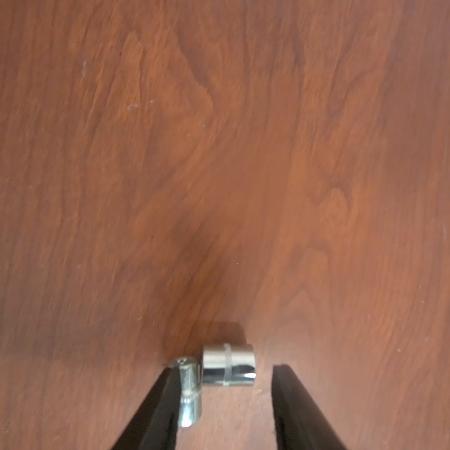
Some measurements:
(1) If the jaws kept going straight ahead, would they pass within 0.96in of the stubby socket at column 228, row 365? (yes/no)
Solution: yes
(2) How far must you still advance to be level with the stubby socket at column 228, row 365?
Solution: approx. 0.5in
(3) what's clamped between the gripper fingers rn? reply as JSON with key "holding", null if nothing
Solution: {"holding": null}
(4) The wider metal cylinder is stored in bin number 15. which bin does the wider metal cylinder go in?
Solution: The wider metal cylinder goes in bin 15.
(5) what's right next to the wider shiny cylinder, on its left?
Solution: A narrower shiny metal cylinder is next to it on the left.
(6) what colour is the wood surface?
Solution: reddish brown
